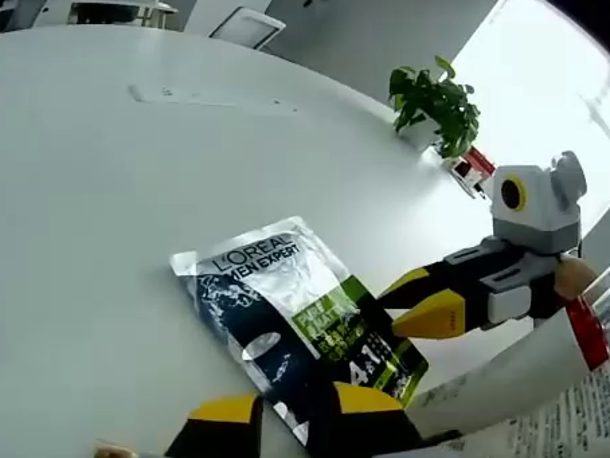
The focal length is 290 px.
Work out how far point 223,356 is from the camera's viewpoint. About 12.2cm
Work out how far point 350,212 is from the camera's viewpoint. About 29.1cm
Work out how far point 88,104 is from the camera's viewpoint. About 20.5cm
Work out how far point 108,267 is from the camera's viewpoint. About 12.0cm
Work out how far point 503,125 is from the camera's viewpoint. About 176.1cm
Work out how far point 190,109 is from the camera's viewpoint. About 28.6cm
